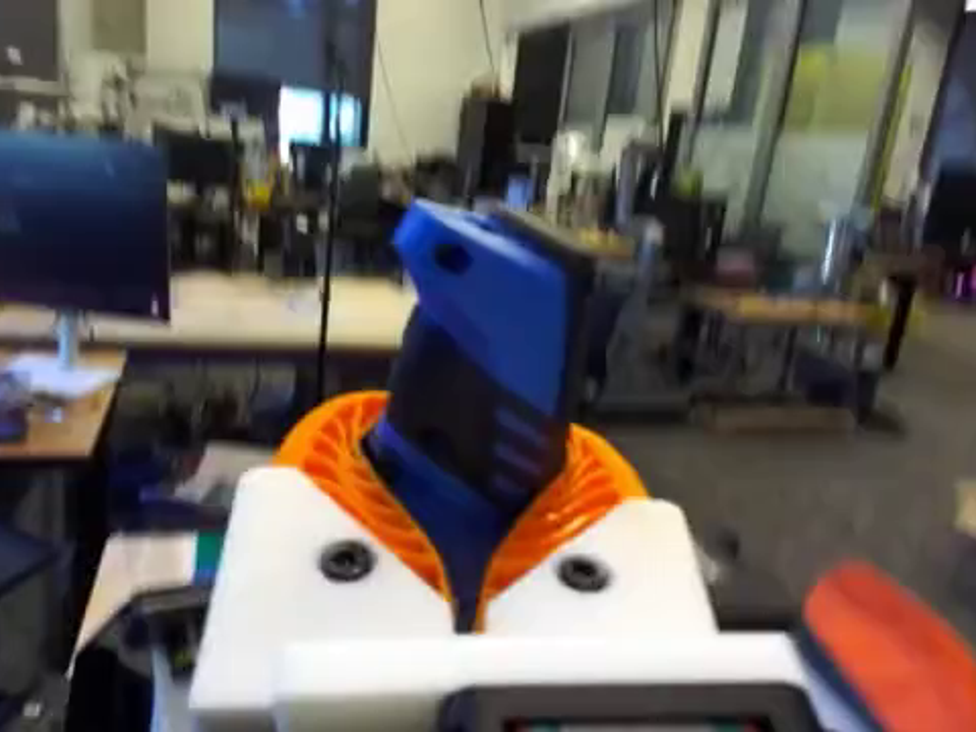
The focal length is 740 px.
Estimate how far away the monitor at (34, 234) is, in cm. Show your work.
Actual size ≈ 39.1 cm
Edge pixels: (29, 301), (43, 135)
Size in pixels = sqrt((43 - 29)^2 + (301 - 135)^2) = 167 px
Distance = focal length * actual size / size in pixels = 740 * 39.1 / 167 = 173.3 cm
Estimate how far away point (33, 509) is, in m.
1.687
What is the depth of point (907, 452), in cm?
407.1
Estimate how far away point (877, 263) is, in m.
4.759
